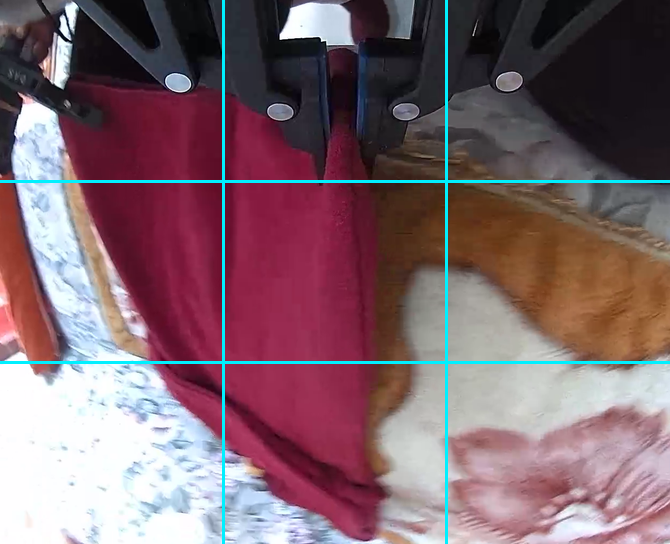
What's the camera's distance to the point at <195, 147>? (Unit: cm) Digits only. 19.3
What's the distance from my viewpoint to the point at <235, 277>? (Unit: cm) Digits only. 23.3
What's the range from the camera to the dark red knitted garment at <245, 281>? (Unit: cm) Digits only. 22.8
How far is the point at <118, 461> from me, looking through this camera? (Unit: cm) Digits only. 45.1
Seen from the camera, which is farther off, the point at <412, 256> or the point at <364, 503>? point at <364, 503>
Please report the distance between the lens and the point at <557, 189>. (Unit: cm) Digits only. 12.8
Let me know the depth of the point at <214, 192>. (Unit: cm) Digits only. 20.7
